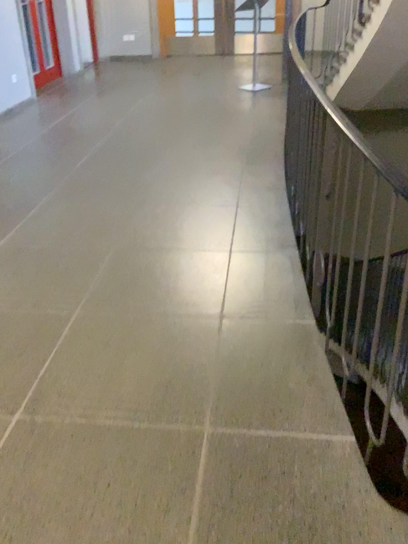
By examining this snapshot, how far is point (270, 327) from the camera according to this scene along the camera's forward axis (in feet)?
8.01

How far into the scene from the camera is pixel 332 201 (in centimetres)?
216

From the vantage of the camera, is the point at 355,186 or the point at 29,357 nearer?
the point at 355,186

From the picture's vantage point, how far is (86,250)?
3.14 metres

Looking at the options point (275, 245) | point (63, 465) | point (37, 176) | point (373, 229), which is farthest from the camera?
point (37, 176)

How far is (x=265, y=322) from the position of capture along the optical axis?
2474mm

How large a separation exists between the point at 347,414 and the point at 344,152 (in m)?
0.91

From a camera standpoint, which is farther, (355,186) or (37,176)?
(37,176)

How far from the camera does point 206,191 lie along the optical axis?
3.88 meters

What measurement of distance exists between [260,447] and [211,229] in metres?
1.71

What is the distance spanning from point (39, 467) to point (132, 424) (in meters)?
0.33

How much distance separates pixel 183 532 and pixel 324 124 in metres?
1.70

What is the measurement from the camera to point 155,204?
3.71 meters

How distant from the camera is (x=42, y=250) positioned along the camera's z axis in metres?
3.16

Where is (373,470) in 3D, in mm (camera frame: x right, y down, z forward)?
(520, 610, 1719)

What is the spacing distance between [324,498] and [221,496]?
1.00ft

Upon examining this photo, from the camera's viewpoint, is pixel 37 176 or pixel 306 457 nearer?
pixel 306 457

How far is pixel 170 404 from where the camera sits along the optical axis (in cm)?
203

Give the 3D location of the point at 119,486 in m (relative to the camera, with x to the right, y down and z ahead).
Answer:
(-0.26, 0.66, 1.72)

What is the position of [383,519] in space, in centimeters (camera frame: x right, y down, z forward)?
(51, 70, 160)

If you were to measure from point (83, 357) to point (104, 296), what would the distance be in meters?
0.47

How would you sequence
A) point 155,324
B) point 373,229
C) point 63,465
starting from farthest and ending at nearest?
point 155,324, point 63,465, point 373,229

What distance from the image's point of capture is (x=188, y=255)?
3.04 metres
